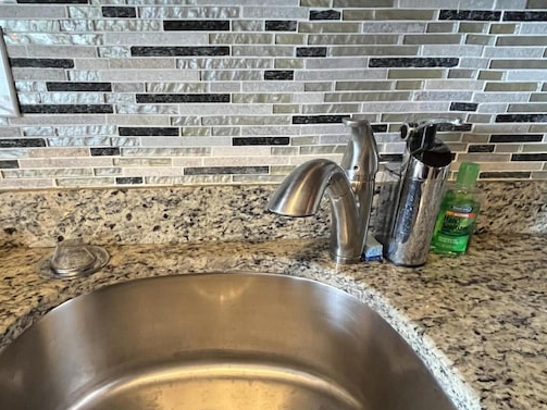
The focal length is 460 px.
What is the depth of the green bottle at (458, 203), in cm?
81.6
